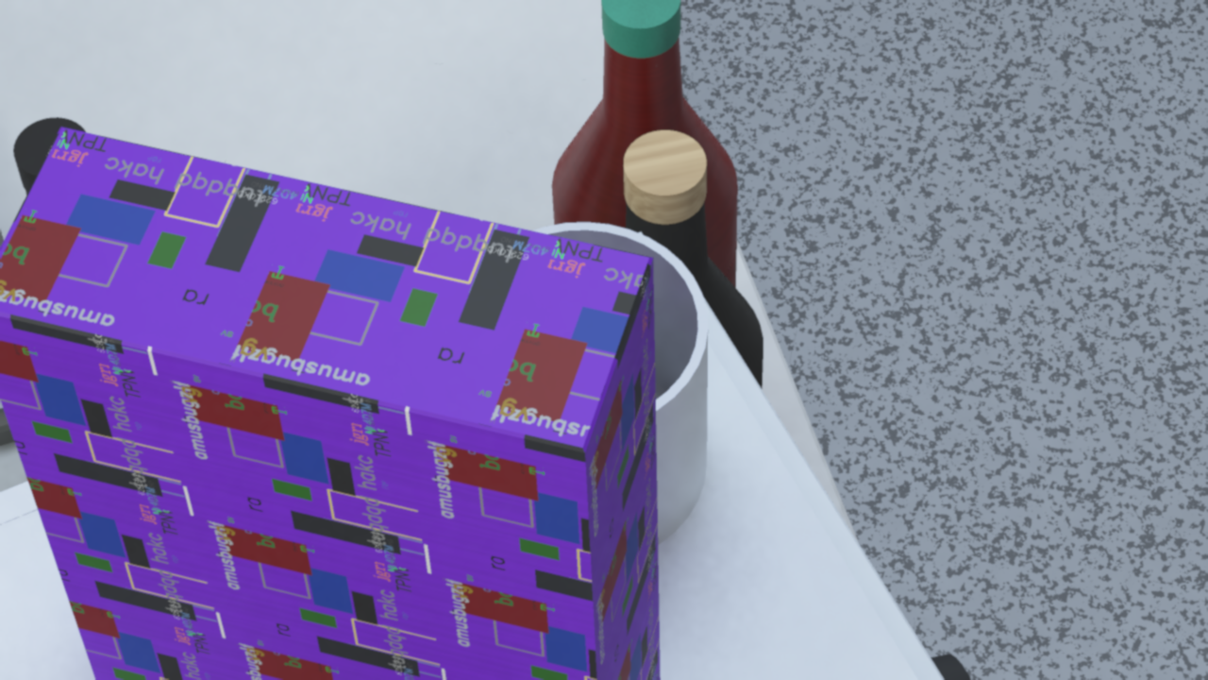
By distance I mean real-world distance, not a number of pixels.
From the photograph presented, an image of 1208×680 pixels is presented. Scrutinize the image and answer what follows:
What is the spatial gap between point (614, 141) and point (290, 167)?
13.10 inches

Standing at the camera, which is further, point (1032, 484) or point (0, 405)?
point (1032, 484)

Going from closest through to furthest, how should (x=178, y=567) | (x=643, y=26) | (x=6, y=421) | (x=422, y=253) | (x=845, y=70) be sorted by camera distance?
(x=422, y=253)
(x=178, y=567)
(x=643, y=26)
(x=6, y=421)
(x=845, y=70)

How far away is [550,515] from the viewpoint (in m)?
0.74

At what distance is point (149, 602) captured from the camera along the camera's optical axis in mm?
843

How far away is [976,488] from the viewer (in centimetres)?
214.7

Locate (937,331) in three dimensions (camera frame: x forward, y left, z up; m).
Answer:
(2.226, -0.248, 0.006)

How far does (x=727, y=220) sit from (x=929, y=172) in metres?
1.12

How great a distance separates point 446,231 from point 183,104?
76.8 centimetres

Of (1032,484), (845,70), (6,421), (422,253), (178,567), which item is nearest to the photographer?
(422,253)

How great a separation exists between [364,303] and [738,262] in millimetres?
703

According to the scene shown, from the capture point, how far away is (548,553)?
2.478 ft

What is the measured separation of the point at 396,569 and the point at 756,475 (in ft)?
0.69

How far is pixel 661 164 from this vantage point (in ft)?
3.55

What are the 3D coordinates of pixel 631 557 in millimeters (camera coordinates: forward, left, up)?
(815, -8, -59)

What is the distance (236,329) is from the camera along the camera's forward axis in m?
0.73

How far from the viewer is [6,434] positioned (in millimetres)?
1371

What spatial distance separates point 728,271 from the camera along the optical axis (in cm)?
124.1

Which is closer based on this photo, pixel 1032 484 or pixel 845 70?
pixel 1032 484

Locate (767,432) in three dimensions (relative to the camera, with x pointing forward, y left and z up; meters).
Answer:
(0.993, -0.054, -0.031)

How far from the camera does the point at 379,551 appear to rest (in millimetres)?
780

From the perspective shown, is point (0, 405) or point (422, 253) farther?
point (0, 405)

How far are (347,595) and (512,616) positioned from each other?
0.159 feet
